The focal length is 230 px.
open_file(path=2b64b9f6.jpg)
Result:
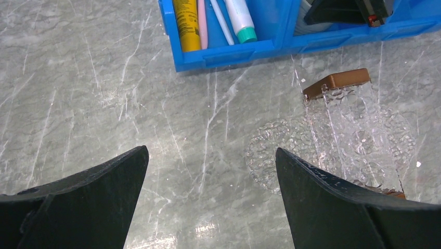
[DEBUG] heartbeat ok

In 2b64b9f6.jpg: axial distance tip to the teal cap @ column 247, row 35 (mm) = 236
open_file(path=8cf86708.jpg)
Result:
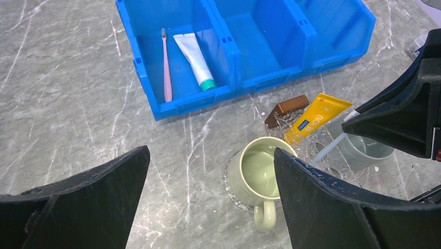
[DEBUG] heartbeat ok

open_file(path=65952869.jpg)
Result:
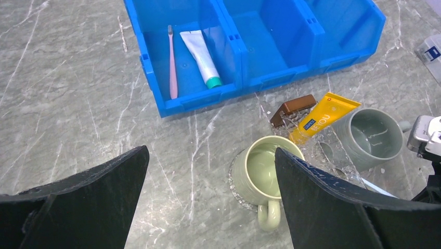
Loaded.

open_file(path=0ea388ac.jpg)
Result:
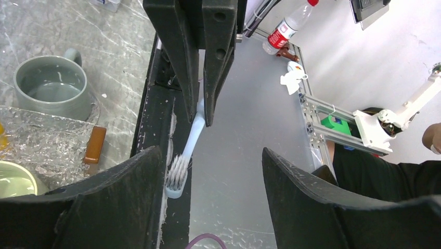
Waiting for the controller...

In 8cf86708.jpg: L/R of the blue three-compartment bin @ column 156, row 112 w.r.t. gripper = left
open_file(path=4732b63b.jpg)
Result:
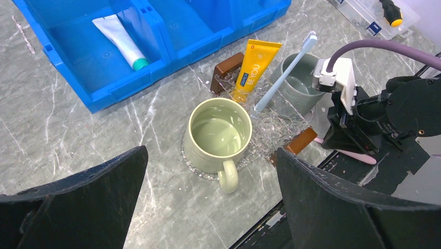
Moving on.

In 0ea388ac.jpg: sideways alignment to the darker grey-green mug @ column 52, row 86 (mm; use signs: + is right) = -303
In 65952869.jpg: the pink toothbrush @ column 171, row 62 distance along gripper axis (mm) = 311
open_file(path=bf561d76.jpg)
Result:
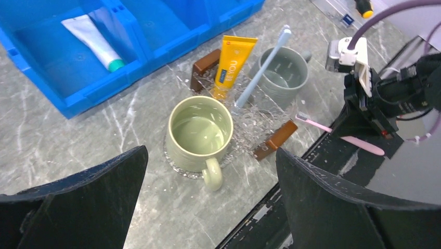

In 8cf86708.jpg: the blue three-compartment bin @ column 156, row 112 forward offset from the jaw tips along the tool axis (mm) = 170
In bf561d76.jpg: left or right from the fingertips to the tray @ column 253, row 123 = right
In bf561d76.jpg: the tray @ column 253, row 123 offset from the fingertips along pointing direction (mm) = 184
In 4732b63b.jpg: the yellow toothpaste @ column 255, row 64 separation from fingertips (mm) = 210
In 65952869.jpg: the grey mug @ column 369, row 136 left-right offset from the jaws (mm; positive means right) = 291
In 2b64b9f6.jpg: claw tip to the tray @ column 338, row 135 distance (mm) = 297
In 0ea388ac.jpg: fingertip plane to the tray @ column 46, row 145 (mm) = 123
